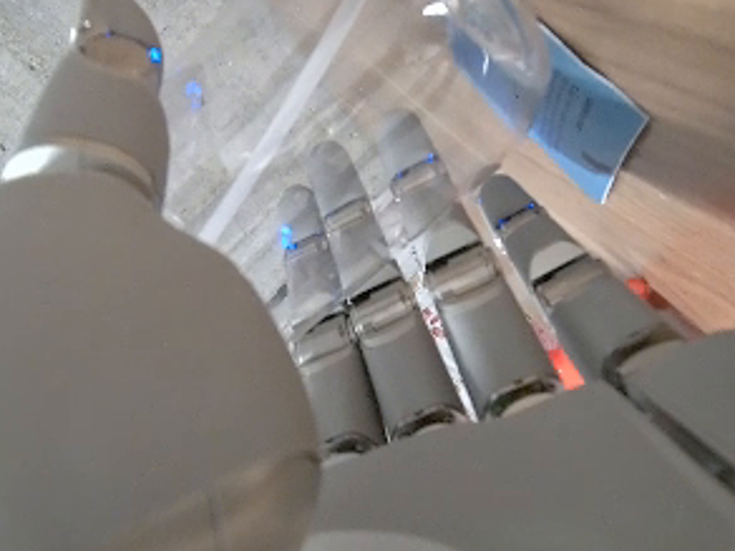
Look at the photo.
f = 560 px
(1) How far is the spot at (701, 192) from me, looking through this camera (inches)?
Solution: 6.1 inches
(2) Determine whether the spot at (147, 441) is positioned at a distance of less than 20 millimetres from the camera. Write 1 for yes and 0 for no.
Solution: 0
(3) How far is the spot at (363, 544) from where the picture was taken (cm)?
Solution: 6.0 centimetres
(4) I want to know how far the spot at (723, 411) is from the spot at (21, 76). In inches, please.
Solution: 31.6 inches
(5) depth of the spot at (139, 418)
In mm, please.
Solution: 49 millimetres
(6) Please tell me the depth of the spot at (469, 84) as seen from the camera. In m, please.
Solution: 0.128 metres
